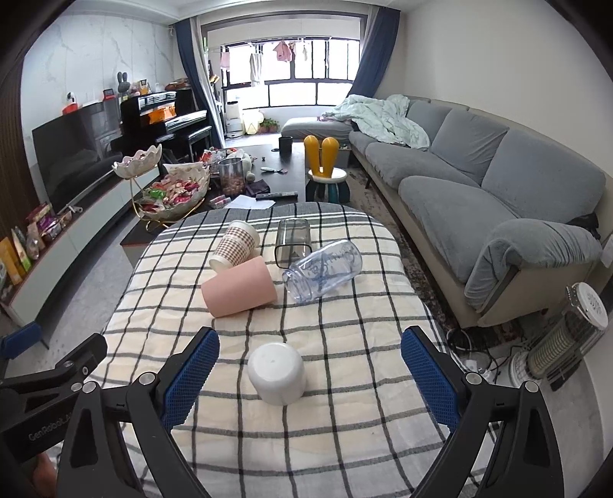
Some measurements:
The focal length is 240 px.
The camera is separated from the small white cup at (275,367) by 235 millimetres.
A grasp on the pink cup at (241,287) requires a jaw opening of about 67 millimetres.
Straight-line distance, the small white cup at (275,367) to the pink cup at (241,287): 141 millimetres.
